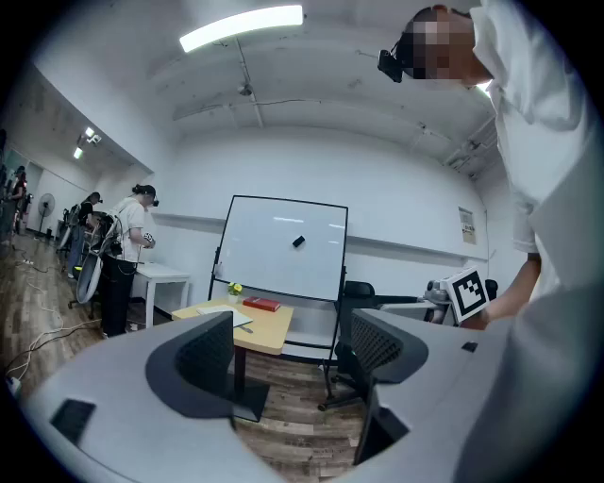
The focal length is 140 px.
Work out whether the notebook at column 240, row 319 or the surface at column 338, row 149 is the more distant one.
The surface at column 338, row 149
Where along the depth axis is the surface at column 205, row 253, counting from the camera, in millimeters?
1650 millimeters
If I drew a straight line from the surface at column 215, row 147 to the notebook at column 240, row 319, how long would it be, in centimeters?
249 centimeters
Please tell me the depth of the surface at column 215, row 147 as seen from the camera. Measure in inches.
73 inches
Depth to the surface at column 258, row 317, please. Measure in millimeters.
808 millimeters
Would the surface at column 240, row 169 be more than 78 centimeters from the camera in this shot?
Yep
